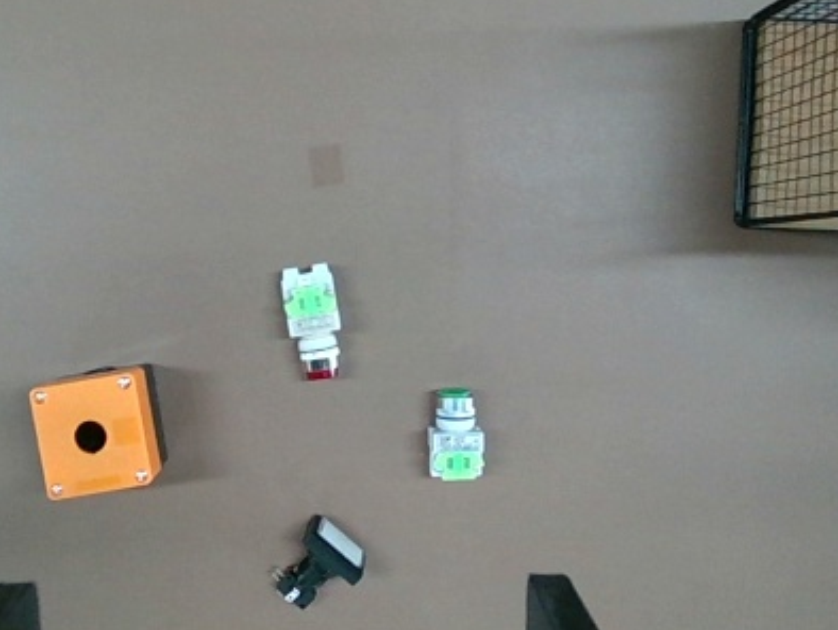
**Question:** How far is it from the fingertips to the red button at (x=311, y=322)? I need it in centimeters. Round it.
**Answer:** roughly 43 centimeters

